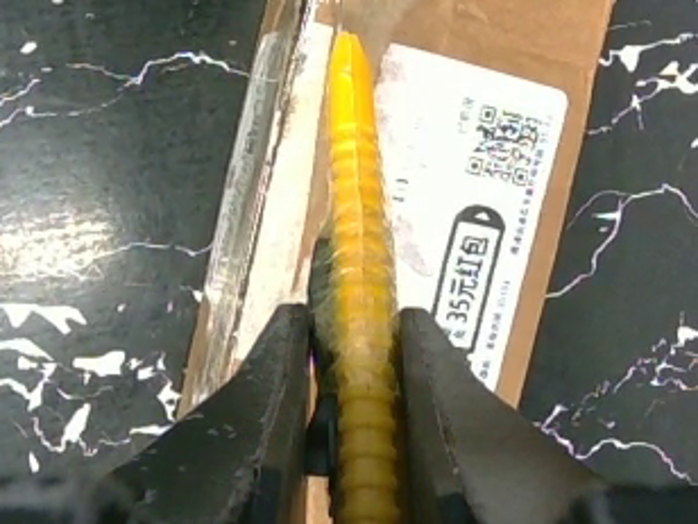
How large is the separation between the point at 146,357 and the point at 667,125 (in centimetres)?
18.3

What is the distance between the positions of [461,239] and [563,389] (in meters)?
0.119

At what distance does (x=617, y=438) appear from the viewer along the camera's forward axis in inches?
12.18

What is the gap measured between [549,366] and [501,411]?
0.210 m

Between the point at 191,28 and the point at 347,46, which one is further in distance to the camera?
the point at 191,28

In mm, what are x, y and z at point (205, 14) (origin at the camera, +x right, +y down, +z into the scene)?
(-42, -72, 253)

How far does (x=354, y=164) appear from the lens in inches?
5.85

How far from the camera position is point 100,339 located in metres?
0.266

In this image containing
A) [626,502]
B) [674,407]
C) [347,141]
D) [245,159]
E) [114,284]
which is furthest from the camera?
[674,407]

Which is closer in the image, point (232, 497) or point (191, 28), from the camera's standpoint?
point (232, 497)

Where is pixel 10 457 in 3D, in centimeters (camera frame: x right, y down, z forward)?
(-10.0, 5.7, 26.7)

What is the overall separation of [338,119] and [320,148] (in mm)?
36

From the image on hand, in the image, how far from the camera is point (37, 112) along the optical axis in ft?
0.819

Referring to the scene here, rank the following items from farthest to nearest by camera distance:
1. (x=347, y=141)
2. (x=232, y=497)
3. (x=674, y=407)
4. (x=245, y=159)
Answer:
1. (x=674, y=407)
2. (x=245, y=159)
3. (x=347, y=141)
4. (x=232, y=497)

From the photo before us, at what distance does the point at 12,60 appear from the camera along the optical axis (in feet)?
0.805

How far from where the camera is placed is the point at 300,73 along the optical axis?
190 mm

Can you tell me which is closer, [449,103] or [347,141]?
[347,141]

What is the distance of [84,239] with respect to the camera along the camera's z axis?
0.851 ft

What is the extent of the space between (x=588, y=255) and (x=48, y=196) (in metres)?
0.171

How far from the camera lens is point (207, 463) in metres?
0.083

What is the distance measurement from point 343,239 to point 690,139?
0.196 metres

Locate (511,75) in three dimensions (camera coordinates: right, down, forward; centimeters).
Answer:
(3.7, -4.2, 19.8)

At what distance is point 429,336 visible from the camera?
12.3 cm
